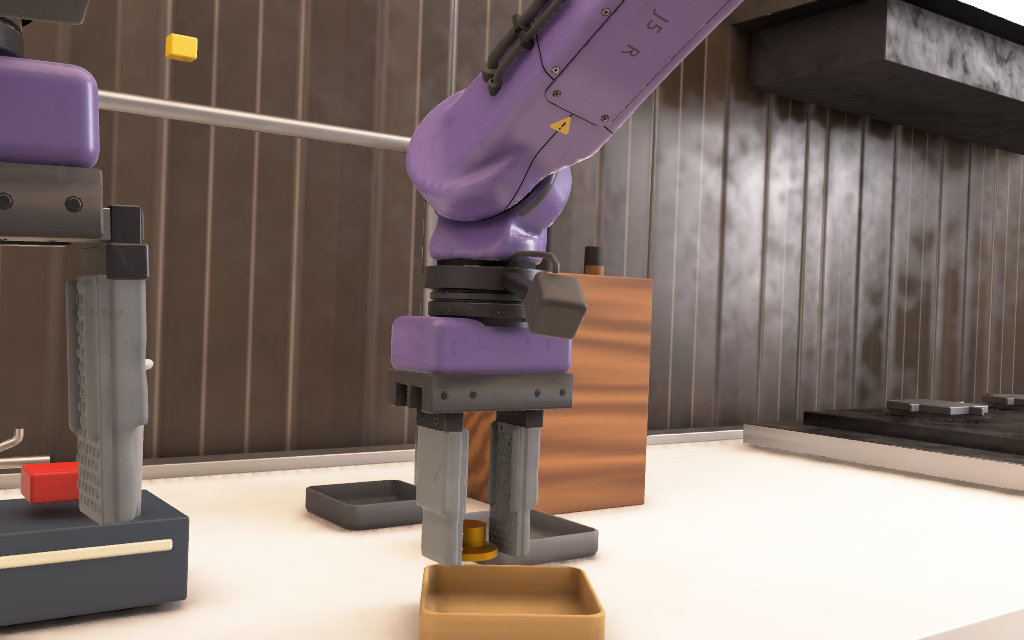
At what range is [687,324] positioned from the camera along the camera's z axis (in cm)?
146.5

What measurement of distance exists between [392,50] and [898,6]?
719 mm

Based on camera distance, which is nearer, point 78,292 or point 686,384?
point 78,292

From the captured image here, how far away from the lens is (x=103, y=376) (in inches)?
11.29

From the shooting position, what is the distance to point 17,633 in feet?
1.706

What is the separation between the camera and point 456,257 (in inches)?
20.56

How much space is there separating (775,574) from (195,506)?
0.498 m

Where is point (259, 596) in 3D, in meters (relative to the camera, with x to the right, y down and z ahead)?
(-0.157, 0.172, 0.601)

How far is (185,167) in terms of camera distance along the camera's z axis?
102.5cm

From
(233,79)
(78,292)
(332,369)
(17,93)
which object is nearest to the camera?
(17,93)

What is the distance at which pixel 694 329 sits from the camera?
4.837 ft

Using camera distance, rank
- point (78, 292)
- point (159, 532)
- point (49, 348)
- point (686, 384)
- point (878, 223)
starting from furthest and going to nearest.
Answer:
point (878, 223)
point (686, 384)
point (49, 348)
point (159, 532)
point (78, 292)

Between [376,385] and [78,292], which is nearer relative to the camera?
[78,292]

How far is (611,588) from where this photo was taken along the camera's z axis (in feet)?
2.124

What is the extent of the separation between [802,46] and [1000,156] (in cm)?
77.2

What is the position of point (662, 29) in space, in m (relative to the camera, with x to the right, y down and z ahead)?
(0.071, -0.136, 0.452)

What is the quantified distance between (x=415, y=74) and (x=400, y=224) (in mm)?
185

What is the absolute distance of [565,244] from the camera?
1325 millimetres

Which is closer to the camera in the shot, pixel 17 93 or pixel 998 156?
pixel 17 93

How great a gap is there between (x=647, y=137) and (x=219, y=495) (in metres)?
0.811

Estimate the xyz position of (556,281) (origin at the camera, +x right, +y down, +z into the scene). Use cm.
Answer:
(2.1, -1.8, 46.3)

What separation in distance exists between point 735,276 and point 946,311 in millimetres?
605

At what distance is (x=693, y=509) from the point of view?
925 mm
